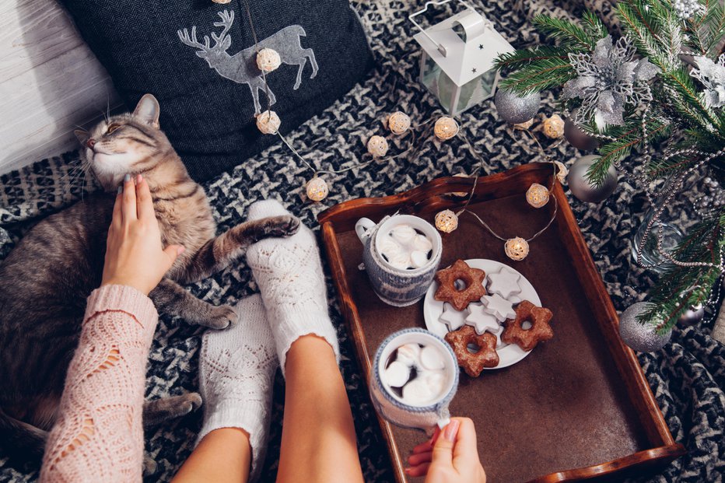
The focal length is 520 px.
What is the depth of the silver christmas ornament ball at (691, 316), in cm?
97.5
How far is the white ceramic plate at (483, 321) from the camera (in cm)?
99.9
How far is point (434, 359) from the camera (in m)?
0.758
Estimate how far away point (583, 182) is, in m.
0.974
